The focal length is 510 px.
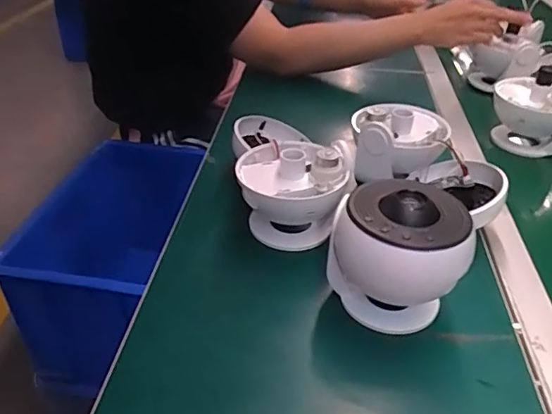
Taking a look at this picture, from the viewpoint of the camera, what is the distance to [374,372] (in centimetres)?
43.1

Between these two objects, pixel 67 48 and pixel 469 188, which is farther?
pixel 67 48

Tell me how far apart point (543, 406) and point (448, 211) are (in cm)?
16.8

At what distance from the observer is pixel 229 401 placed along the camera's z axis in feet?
1.33

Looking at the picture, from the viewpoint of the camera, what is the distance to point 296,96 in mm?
871

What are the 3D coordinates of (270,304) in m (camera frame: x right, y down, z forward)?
(-0.006, 0.093, 0.485)

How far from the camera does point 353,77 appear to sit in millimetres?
968

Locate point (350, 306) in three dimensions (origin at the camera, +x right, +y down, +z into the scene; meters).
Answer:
(0.069, 0.093, 0.475)

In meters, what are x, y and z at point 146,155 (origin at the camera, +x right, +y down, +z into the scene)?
(-0.262, -0.103, 1.029)

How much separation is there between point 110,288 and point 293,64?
49.5 centimetres

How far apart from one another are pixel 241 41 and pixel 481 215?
0.48 m

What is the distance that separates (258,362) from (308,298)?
0.09 meters

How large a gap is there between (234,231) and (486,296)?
27.1cm

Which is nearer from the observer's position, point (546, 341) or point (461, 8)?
point (546, 341)

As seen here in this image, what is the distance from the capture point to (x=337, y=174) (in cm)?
51.6

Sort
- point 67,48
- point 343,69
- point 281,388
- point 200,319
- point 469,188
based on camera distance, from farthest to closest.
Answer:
point 67,48, point 343,69, point 469,188, point 200,319, point 281,388

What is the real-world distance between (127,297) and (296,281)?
0.33m

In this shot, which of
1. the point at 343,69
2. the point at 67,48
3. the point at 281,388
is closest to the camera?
the point at 281,388

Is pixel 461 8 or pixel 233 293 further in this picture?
pixel 461 8

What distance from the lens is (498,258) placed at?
1.803 ft

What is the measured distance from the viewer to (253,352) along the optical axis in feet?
1.45

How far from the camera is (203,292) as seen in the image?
50.1 cm

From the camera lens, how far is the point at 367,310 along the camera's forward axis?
0.47m
